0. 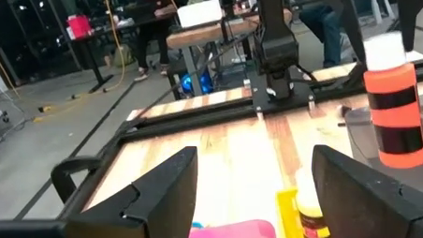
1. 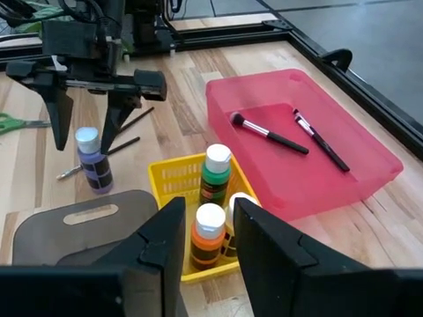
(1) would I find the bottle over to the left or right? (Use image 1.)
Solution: left
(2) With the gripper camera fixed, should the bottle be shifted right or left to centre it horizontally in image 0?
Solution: left
